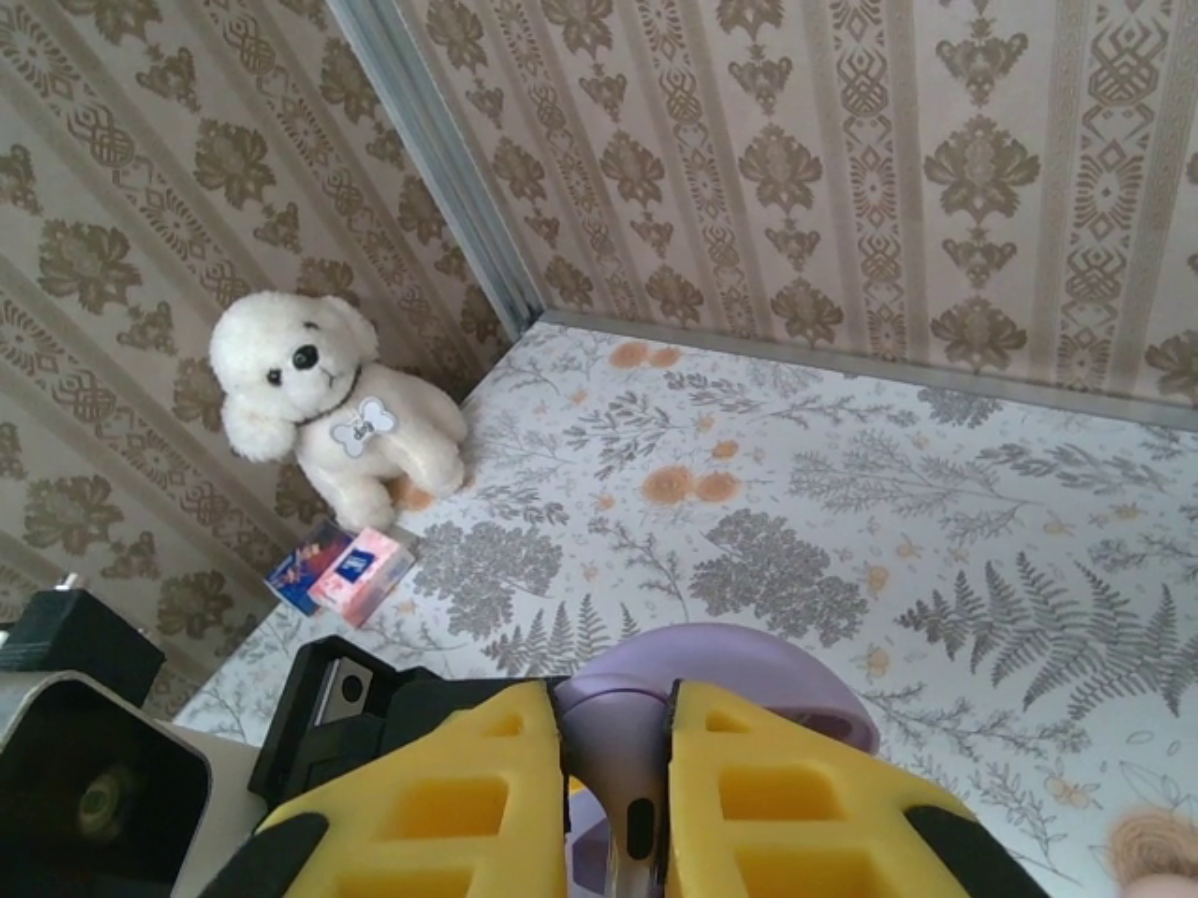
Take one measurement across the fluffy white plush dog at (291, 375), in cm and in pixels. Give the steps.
Real size ≈ 19.5 cm
Edge pixels: (225, 313), (395, 474)
Size in the image = √((395 - 225)² + (474 - 313)²) = 234 px
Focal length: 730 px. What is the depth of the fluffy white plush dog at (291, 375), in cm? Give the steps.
Depth = focal length · real size / size in the image = 730 · 19.5 / 234 = 60.8 cm
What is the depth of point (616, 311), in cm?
80.2
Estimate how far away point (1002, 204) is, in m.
0.473
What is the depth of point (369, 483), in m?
0.668
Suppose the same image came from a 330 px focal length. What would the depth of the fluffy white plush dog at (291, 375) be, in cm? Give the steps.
Depth = focal length · real size / size in the image = 330 · 19.5 / 234 = 27.5 cm
